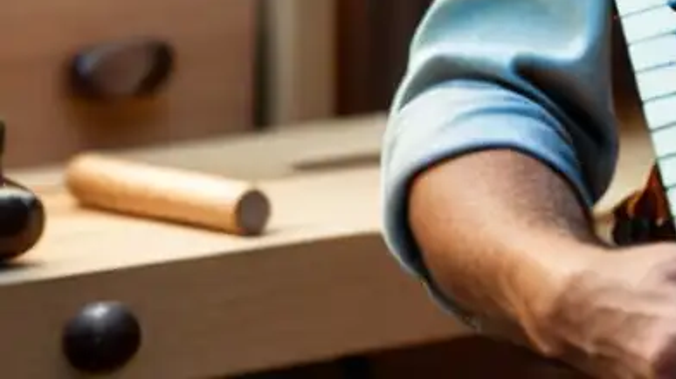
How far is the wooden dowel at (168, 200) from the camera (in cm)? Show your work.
Opposite edges: (64, 175), (270, 213)
True span: about 17.2 cm
Apparent span = sqrt((270 - 64)^2 + (213 - 175)^2) = 209 px
Focal length: about 4760 px
Depth = focal length * true span / apparent span = 4760 * 17.2 / 209 = 391.7 cm
